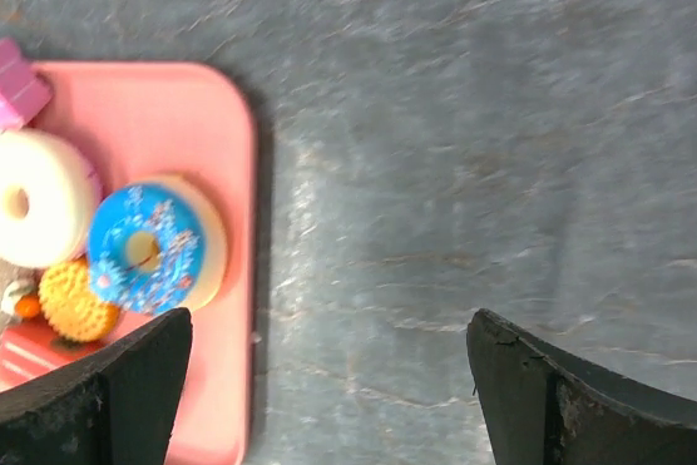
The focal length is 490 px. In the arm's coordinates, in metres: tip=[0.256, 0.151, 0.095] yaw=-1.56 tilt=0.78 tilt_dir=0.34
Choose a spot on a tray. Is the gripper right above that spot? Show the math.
Tray: at (230, 372)
Spot straight below the gripper: (382, 272)
Offset right in the picture ~ -0.081 m
Offset up in the picture ~ -0.058 m
Picture right, in the arm's axes = (cos(yaw), sin(yaw)) = (cos(-1.56), sin(-1.56)) = (0.011, -1.000)
Picture up, in the arm's axes = (-sin(yaw), cos(yaw)) = (1.000, 0.011)
Move = offset right * picture right + offset up * picture up = -0.081 * (0.011, -1.000) + (-0.058) * (1.000, 0.011) = (-0.059, 0.080) m
Target = tip + move = (0.256, 0.151) + (-0.059, 0.080) = (0.197, 0.231) m
Length of the move = sqrt((-0.059)**2 + 0.080**2) = 0.099 m
Lined up (within 0.02 m)? 0.099 >= 0.02, so no
